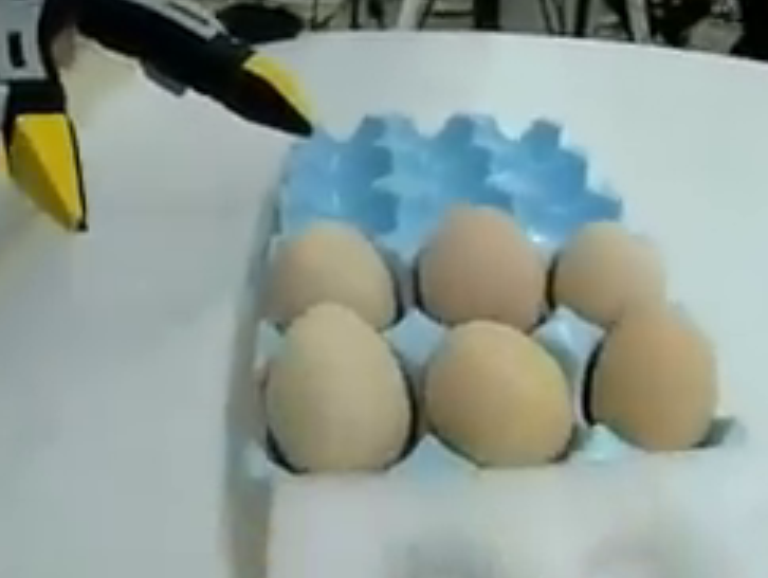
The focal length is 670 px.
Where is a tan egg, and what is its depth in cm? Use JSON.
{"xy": [499, 401], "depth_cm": 17.5}
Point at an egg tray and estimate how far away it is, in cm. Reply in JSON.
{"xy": [388, 179], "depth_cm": 28.0}
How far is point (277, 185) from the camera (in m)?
0.349
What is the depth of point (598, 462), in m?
0.176
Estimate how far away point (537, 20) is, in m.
1.999
